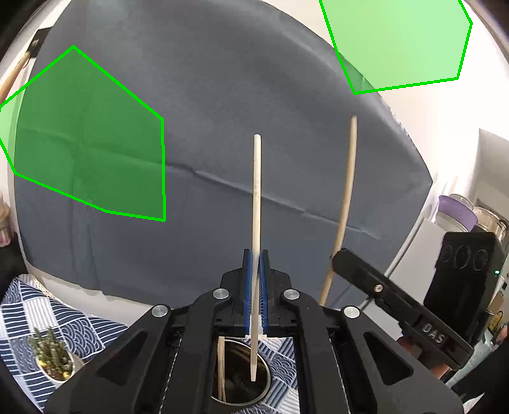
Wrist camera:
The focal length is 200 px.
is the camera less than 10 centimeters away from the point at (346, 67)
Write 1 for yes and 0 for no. 0
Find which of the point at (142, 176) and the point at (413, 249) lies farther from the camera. The point at (413, 249).
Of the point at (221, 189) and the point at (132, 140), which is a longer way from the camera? The point at (221, 189).
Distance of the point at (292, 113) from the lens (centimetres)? 26.6 centimeters.
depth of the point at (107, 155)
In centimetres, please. 20.8 centimeters.
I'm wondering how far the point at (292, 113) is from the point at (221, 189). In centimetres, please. 15.6 centimeters.
